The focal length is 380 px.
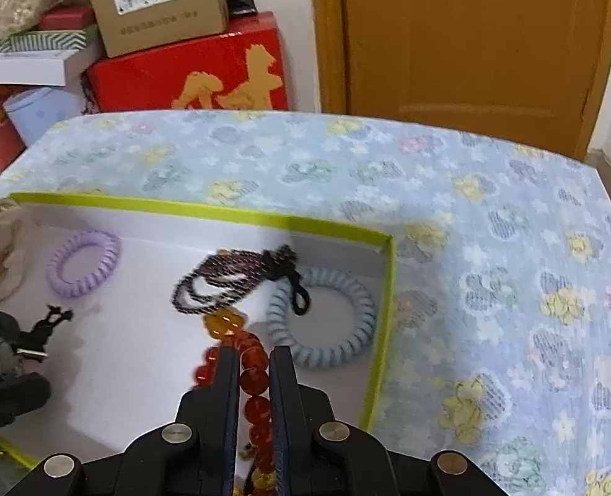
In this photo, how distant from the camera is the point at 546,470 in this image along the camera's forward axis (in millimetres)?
123

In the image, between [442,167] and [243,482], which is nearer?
[243,482]

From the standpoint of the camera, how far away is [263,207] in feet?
0.799

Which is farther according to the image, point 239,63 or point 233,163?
point 239,63

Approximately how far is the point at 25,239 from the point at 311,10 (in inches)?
30.95

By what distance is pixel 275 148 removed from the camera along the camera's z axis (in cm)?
28.9

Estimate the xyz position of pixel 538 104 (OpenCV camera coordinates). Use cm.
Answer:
(68.3, -40.9, 89.6)

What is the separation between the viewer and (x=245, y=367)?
0.121 meters

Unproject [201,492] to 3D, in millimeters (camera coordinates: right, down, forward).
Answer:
(-18, 45, 58)

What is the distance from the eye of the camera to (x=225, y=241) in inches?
8.15

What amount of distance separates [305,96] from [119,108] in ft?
1.476

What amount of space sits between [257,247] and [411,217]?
0.098 meters

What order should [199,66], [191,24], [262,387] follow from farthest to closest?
[199,66], [191,24], [262,387]

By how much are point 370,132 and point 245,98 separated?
0.520m

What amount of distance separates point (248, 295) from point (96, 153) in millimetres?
236

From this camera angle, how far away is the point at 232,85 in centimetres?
71.1

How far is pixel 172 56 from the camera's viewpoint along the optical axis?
2.095ft

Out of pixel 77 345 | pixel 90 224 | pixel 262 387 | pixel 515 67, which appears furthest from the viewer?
pixel 515 67

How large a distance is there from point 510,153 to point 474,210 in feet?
0.300

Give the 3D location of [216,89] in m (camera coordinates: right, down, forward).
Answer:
(-0.171, -0.324, 0.712)

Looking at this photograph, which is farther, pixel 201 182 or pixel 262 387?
pixel 201 182

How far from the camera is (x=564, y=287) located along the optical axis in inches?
7.40

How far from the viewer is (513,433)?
0.138 metres
